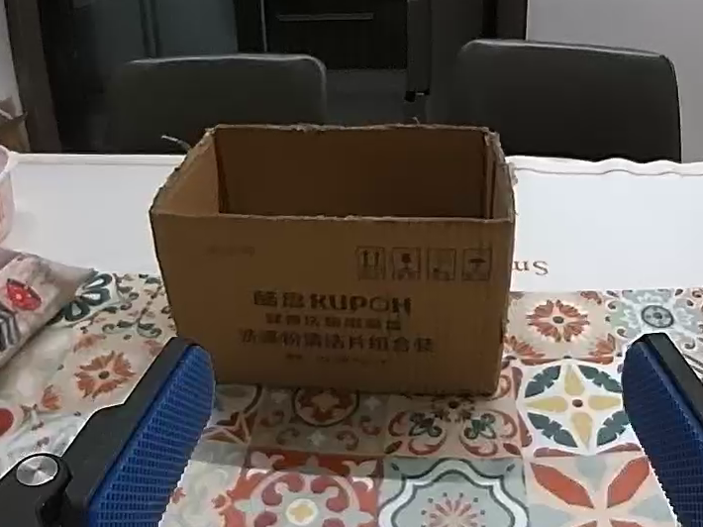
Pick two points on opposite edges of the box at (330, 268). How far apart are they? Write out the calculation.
Physical size ≈ 20.2 cm
Edges: (329, 387), (333, 128)
Size in the image = √((333 − 329)² + (387 − 128)²) = 259 px
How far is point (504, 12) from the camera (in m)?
1.55
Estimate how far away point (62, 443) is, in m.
0.36
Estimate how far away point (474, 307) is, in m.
0.38
